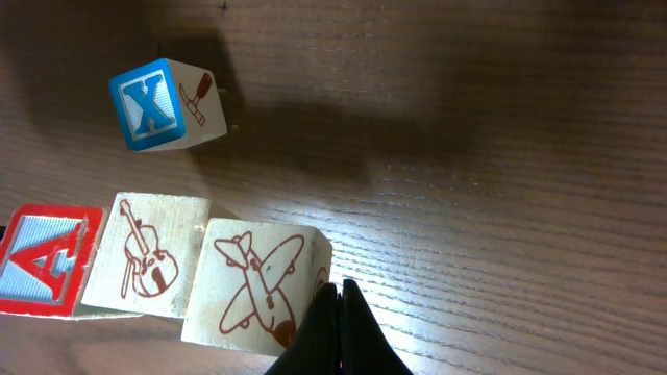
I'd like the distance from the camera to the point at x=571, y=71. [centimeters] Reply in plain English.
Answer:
The distance between the lens and the point at x=571, y=71 is 11.8 centimeters.
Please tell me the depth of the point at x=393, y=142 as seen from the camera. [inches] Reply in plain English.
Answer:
The point at x=393, y=142 lies at roughly 5.4 inches from the camera.
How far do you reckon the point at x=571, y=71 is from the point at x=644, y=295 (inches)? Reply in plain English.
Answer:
The 3D distance between the point at x=571, y=71 and the point at x=644, y=295 comes to 3.4 inches.
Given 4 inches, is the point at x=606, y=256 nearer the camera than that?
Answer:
Nope
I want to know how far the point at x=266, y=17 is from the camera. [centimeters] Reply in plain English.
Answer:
The depth of the point at x=266, y=17 is 14.2 centimeters.
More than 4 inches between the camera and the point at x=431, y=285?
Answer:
Yep
